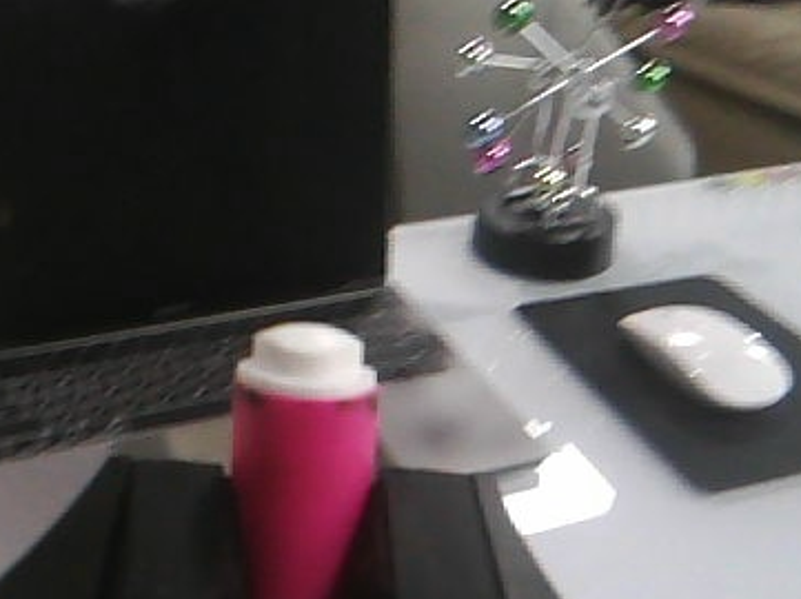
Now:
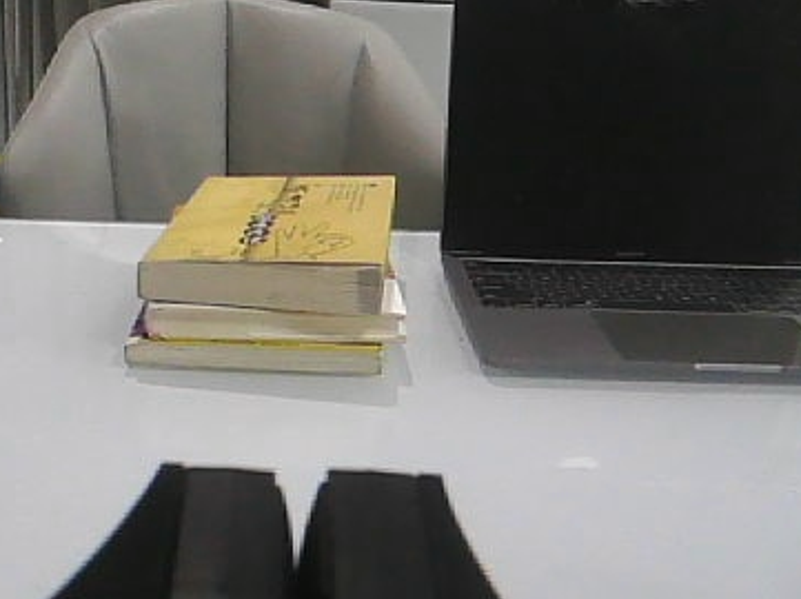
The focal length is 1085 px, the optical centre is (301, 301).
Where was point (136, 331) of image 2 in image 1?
out of view
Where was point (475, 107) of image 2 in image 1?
out of view
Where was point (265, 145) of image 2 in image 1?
out of view
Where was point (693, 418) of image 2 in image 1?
out of view
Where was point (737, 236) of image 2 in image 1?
[290, 268]
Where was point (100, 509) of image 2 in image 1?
out of view
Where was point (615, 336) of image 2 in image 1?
hidden
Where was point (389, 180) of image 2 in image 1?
out of view
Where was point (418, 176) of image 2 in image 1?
out of view
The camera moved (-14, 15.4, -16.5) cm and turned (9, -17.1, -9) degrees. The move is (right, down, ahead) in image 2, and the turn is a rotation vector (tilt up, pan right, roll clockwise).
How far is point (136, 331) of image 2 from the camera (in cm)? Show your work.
In image 1: out of view, so can't triangulate
Estimated depth ≈ 65.0 cm
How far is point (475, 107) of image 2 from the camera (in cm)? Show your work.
In image 1: out of view, so can't triangulate
Estimated depth ≈ 81.6 cm
